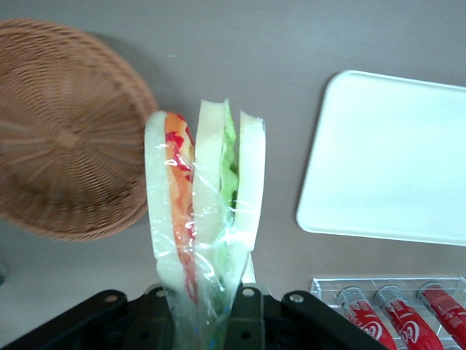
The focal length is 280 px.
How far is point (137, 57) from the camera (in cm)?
38.2
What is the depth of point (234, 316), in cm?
9.5
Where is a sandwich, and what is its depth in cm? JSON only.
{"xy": [204, 197], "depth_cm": 12.0}
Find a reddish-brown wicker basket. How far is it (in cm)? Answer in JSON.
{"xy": [62, 131], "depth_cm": 40.0}
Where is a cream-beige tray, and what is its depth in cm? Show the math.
Pixel: (389, 157)
Edges: (380, 238), (394, 77)
Size in the image = √((394 - 380)² + (238 - 77)²) = 162 px
Actual size ≈ 27.5 cm
Depth = focal length · actual size / size in the image = 280 · 27.5 / 162 = 47.5 cm
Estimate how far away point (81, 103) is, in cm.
38.5
